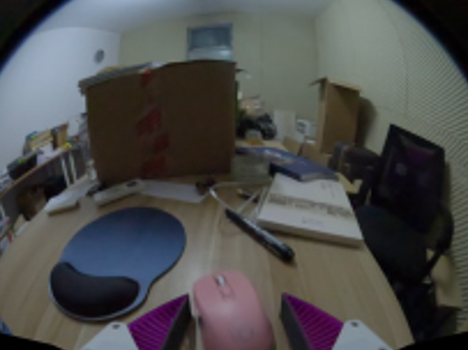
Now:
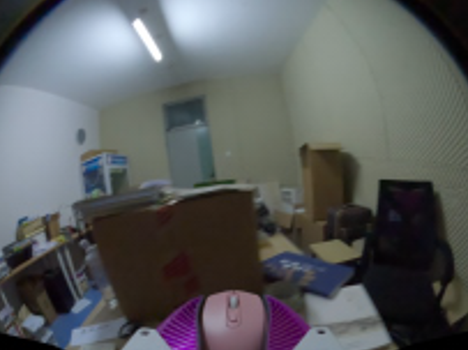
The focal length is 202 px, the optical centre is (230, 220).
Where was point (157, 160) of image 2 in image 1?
hidden
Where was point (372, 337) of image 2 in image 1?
[340, 224]
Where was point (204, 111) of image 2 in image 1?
[229, 37]
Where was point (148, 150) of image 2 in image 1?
hidden
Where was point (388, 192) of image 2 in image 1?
[398, 139]
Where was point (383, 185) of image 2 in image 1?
[393, 129]
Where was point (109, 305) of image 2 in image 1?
[90, 176]
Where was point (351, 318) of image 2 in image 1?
[319, 200]
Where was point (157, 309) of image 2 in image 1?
[128, 169]
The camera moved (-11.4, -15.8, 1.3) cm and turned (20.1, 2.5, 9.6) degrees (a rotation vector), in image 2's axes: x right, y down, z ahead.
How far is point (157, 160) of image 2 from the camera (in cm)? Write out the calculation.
In image 1: hidden, so can't triangulate
Depth by eye ≈ 356.3 cm
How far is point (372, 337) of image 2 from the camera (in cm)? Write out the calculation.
In image 1: (340, 224)
Lens distortion: too large to triangulate
Depth by eye ≈ 27.4 cm
